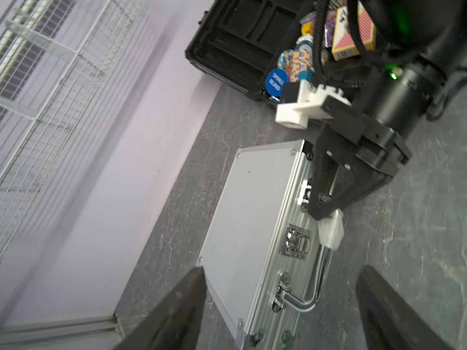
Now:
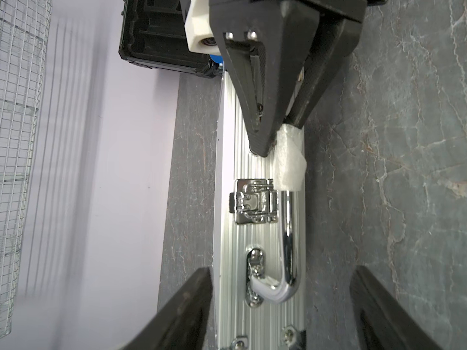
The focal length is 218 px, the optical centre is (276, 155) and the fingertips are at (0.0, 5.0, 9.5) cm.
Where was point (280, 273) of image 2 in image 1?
[301, 294]
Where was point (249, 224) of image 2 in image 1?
[286, 255]
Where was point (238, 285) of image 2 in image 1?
[270, 294]
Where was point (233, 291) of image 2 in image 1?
[266, 296]
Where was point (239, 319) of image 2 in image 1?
[263, 317]
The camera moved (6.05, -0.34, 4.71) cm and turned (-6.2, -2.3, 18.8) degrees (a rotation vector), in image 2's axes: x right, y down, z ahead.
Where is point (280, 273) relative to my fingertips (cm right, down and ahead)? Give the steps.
Same point in image 1: (301, 294)
Lens distortion: small
Without the rotation = (301, 294) rotated by (6.2, 2.3, -18.8) degrees = (346, 249)
Parallax in x = 346 - 280 = 66 px
Pixels from centre = 346 - 276 = 70 px
Depth = (focal length × move right - pixels from centre × move ahead) / parallax = (218 × 6.05 - 70 × 4.71) / 66 = (1318.9 - 329.7) / 66 = 989.2 / 66 = 15.0 cm
Right of the camera ≈ 0.2 cm
Down from the camera ≈ 7.6 cm
From the fingertips = (right, down, depth) - fingertips = (0.2, 7.6, 15.0) - (0.0, 5.0, 9.5) = (0.2, 2.6, 5.5) cm
Would the fingertips close on that exact spot? no
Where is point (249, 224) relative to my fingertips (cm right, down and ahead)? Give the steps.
Same point in image 1: (286, 255)
Lens distortion: small
Without the rotation = (286, 255) rotated by (6.2, 2.3, -18.8) degrees = (321, 219)
Parallax in x = 321 - 249 = 72 px
Pixels from centre = 321 - 276 = 45 px
Depth = (focal length × move right - pixels from centre × move ahead) / parallax = (218 × 6.05 - 45 × 4.71) / 72 = (1318.9 - 211.95) / 72 = 1106.95 / 72 = 15.4 cm
Right of the camera ≈ -2.0 cm
Down from the camera ≈ 4.5 cm
From the fingertips = (right, down, depth) - fingertips = (-2.0, 4.5, 15.4) - (0.0, 5.0, 9.5) = (-2.0, -0.5, 5.9) cm
Would the fingertips close on that exact spot? no
